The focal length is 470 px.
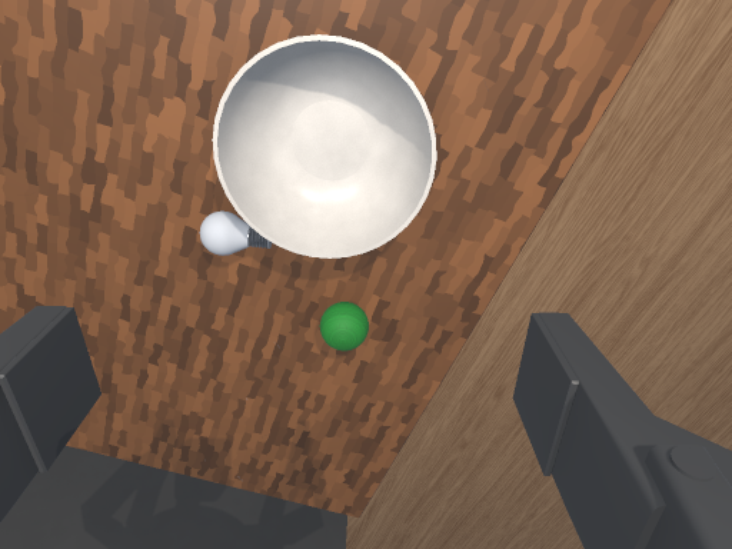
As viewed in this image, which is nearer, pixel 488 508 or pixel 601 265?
pixel 601 265

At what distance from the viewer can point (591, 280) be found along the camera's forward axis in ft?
3.86

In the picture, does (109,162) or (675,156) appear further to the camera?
(675,156)

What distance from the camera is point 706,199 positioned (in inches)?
41.98

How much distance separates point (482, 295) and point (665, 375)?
47.24 inches

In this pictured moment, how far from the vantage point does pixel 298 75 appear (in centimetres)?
31.5

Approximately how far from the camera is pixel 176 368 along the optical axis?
18.31 inches

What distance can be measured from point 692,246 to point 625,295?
0.18m

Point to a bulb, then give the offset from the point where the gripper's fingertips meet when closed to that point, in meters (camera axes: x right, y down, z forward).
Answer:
(229,235), offset (-0.092, -0.046, 0.265)

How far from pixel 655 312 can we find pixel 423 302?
1.06 meters

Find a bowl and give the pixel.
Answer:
[325, 146]

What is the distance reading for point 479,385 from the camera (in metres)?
1.35

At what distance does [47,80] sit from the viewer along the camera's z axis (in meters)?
0.34

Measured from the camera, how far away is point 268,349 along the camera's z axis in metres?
0.45

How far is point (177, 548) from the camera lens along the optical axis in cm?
55.7

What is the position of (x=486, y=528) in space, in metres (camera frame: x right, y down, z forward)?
(0.435, 0.913, 1.686)

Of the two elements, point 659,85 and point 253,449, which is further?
point 659,85

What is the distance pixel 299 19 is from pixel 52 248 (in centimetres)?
28.3

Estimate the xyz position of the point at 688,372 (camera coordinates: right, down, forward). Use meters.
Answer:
(0.905, 0.275, 1.315)

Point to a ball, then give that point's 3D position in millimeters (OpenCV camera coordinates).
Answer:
(343, 326), at (-18, 43, 388)
